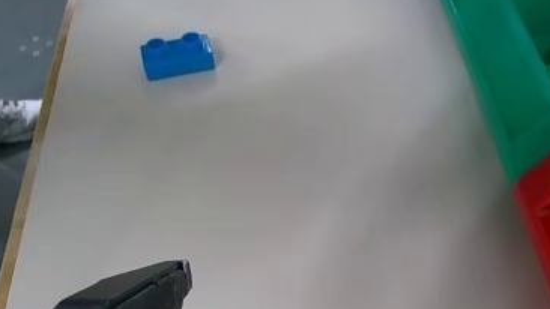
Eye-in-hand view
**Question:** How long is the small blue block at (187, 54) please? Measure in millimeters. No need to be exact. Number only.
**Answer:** 31

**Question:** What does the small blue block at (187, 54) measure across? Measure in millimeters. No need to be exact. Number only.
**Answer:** 16

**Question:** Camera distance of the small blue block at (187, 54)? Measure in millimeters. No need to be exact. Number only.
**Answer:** 278

